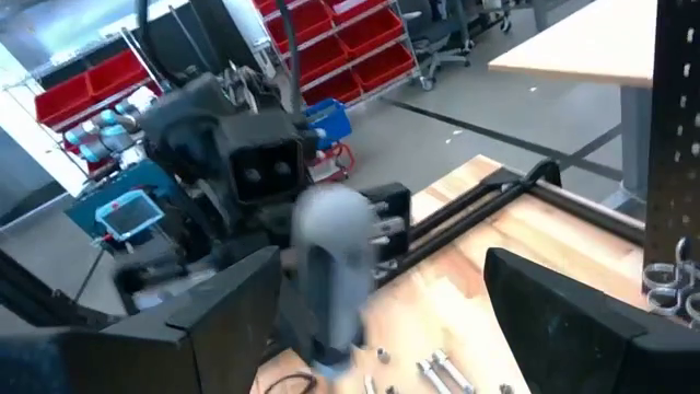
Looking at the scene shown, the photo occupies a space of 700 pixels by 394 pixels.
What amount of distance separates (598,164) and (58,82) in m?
4.83

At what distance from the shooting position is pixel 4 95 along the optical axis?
3.56 metres

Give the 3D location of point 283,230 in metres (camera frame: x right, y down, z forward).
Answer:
(-0.041, 0.019, 0.213)

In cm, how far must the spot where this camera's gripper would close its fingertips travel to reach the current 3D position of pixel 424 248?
55.4

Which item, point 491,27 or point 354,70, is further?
point 491,27

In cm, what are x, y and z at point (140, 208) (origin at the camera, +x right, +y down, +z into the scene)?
(-126.7, 5.5, 210.8)

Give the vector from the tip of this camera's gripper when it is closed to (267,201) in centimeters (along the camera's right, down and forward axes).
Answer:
(-6.3, -1.7, 11.1)

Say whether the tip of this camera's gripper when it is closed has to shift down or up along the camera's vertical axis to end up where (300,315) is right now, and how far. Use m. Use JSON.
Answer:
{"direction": "down", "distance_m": 0.036}

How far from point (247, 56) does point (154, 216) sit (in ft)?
6.88

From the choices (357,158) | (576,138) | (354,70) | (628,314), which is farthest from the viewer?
(354,70)

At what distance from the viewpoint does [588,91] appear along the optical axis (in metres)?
2.43

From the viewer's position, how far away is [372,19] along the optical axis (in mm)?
3334

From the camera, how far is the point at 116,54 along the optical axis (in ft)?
11.78

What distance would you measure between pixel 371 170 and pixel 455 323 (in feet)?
7.72

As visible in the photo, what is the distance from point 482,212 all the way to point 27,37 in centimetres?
513.1

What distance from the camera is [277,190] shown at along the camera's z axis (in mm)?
220

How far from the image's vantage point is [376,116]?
369.8 centimetres

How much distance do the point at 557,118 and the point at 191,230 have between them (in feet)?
8.59

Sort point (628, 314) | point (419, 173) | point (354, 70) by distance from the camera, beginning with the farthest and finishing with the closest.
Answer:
1. point (354, 70)
2. point (419, 173)
3. point (628, 314)

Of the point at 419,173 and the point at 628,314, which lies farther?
the point at 419,173

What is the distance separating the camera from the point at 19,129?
3.68m

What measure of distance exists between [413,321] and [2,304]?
0.54m

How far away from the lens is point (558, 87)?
8.675ft

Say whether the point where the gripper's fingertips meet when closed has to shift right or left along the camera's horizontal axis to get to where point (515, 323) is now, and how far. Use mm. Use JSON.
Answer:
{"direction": "right", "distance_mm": 31}

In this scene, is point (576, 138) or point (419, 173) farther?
point (419, 173)

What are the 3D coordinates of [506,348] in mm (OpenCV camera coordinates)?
(202, 194, 457)

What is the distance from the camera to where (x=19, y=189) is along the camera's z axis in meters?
4.29
